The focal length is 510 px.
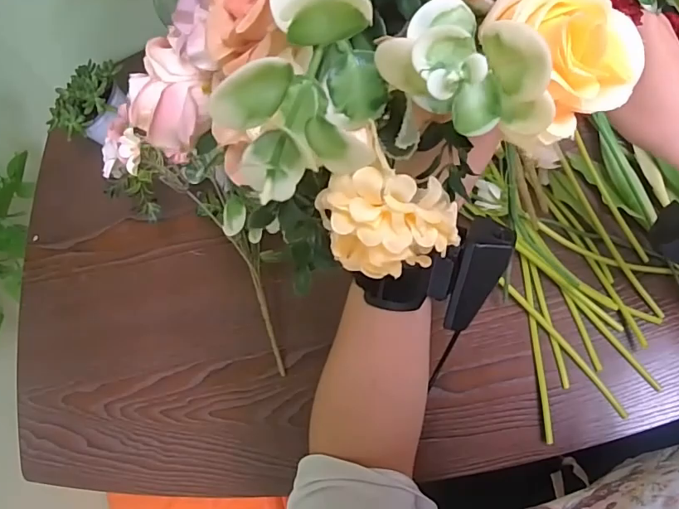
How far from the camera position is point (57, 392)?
54.1 centimetres

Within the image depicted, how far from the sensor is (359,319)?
0.299 meters

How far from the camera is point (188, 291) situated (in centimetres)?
51.2

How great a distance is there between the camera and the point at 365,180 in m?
0.146

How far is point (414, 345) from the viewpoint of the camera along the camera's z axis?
314mm

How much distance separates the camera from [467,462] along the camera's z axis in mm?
373

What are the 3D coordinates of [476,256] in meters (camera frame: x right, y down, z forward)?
(0.076, 0.002, 0.277)

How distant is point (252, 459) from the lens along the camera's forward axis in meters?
0.436

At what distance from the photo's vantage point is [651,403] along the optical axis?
33.3cm

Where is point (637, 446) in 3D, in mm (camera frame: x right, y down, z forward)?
(303, 217, 452)

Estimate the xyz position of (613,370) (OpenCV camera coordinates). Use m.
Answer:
(0.208, 0.097, 0.352)

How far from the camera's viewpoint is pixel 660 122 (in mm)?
200
